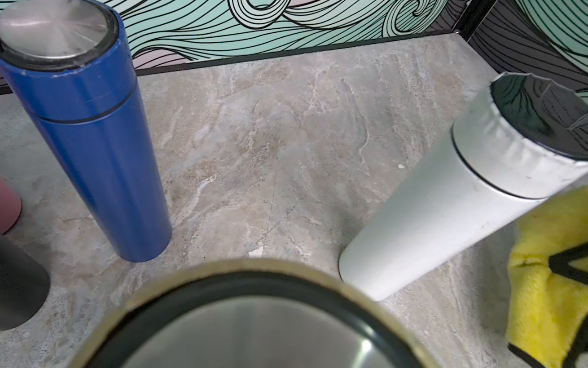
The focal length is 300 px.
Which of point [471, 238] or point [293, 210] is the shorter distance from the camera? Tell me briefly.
Point [471, 238], by the look of it.
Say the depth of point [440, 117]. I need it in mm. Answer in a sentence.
The camera is 542 mm from point [440, 117].
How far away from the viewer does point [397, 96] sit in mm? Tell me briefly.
Estimated at 549 mm.
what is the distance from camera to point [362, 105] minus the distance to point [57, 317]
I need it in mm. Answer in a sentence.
My estimate is 261 mm.
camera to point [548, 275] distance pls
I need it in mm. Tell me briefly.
About 321 mm.
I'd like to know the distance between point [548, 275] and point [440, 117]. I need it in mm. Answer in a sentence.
I get 287 mm.
